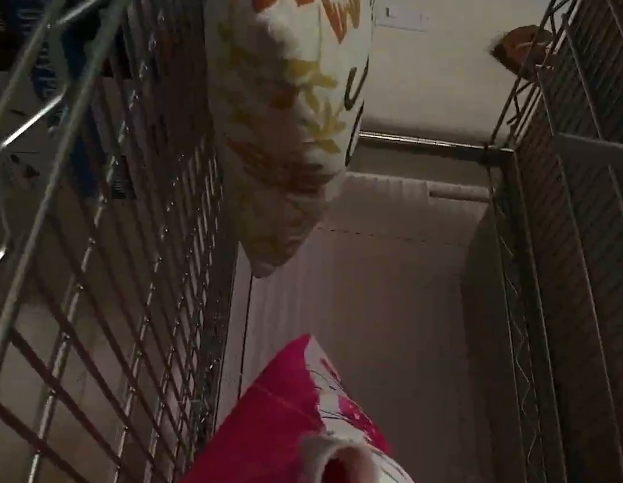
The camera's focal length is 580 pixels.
The depth at the spot at pixel [429, 457] is 700 mm.
Between the spot at pixel [350, 198] and the spot at pixel [577, 58], the distance is 440 mm.
In camera coordinates, the spot at pixel [577, 58] has a depth of 621 mm.
Seen from the camera, the spot at pixel [350, 198] lies at a depth of 981 mm.
In this photo, of the spot at pixel [389, 368] and the spot at pixel [618, 187], the one closer to the camera is the spot at pixel [618, 187].
Taking depth into account, the spot at pixel [375, 268] and the spot at pixel [618, 187] are 435 mm apart.
The distance of the spot at pixel [389, 368] from the spot at pixel [413, 262] is about 194 mm.
